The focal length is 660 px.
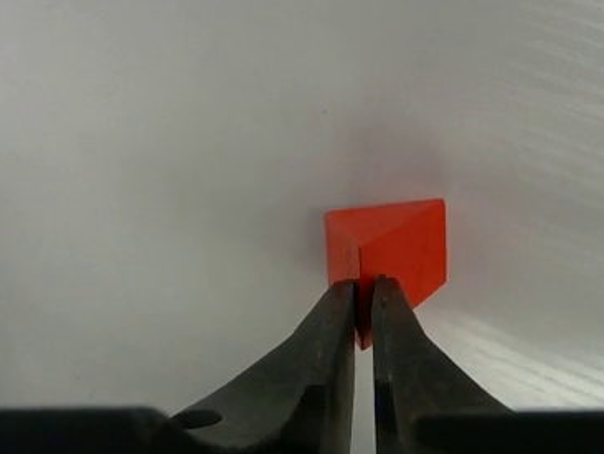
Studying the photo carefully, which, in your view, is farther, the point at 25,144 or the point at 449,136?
the point at 25,144

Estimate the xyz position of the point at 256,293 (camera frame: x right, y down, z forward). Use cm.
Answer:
(-1.4, 2.0, 20.7)

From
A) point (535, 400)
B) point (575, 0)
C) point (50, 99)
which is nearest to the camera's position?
point (575, 0)

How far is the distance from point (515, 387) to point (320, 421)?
130mm

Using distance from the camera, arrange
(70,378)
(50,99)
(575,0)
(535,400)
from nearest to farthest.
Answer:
(575,0), (535,400), (50,99), (70,378)

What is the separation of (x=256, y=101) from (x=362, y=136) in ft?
0.11

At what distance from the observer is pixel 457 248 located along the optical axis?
0.18m

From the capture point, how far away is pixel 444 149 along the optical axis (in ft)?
0.58

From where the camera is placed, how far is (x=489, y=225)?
178mm

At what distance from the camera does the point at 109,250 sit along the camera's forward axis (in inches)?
8.73

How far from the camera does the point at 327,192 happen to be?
0.19 metres

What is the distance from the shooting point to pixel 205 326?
0.22m

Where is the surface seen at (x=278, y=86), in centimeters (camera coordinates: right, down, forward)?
(-0.7, -4.0, 19.0)

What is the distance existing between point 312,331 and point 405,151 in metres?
0.08

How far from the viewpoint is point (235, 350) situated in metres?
0.21

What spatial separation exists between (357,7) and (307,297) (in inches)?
3.40

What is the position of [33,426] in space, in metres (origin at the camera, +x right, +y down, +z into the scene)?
(-0.014, 0.010, 0.036)

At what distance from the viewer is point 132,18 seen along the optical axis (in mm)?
201

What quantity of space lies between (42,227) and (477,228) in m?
0.14

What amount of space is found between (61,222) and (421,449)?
0.21m

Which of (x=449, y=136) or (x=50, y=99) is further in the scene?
(x=50, y=99)

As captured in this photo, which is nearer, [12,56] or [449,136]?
[449,136]

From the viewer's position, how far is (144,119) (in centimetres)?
20.7
